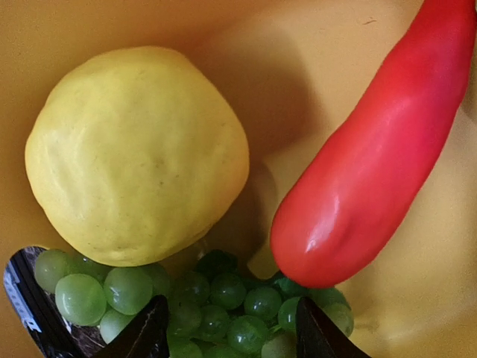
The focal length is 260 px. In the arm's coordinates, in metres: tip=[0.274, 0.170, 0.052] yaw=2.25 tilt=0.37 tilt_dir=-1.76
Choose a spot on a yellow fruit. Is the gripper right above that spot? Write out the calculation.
Yellow fruit: pixel (136, 151)
Spot straight below the gripper: (239, 294)
Error right in the picture ≈ -0.017 m
Error up in the picture ≈ 0.064 m
Picture right, in the arm's axes = (cos(yaw), sin(yaw)) = (cos(2.25), sin(2.25)) = (-0.628, 0.778)
Picture up, in the arm's axes = (-sin(yaw), cos(yaw)) = (-0.778, -0.628)
Move = error right * picture right + error up * picture up = -0.017 * (-0.628, 0.778) + 0.064 * (-0.778, -0.628) = (-0.039, -0.053) m
Goal = tip + move = (0.274, 0.170) + (-0.039, -0.053) = (0.235, 0.117) m
Length of the move = sqrt((-0.039)^2 + (-0.053)^2) = 0.066 m
Lined up (within 0.02 m)? 0.066 >= 0.02, so no
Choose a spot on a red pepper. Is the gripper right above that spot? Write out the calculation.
Red pepper: pixel (350, 201)
Spot straight below the gripper: (239, 294)
Error right in the picture ≈ 0.037 m
Error up in the picture ≈ 0.049 m
Picture right, in the arm's axes = (cos(yaw), sin(yaw)) = (cos(2.25), sin(2.25)) = (-0.628, 0.778)
Picture up, in the arm's axes = (-sin(yaw), cos(yaw)) = (-0.778, -0.628)
Move = error right * picture right + error up * picture up = 0.037 * (-0.628, 0.778) + 0.049 * (-0.778, -0.628) = (-0.061, -0.002) m
Goal = tip + move = (0.274, 0.170) + (-0.061, -0.002) = (0.213, 0.168) m
Length of the move = sqrt((-0.061)^2 + (-0.002)^2) = 0.061 m
Lined up (within 0.02 m)? 0.061 >= 0.02, so no
